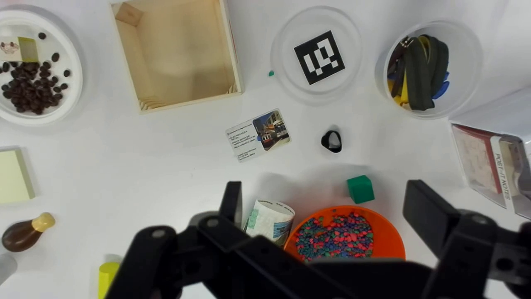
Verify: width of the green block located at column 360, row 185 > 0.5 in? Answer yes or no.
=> yes
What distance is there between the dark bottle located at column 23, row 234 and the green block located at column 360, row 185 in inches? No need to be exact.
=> 21 in
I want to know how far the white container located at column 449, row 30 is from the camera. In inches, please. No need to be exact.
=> 14 in
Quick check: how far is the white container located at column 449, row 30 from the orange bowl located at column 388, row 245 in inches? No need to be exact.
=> 12 in
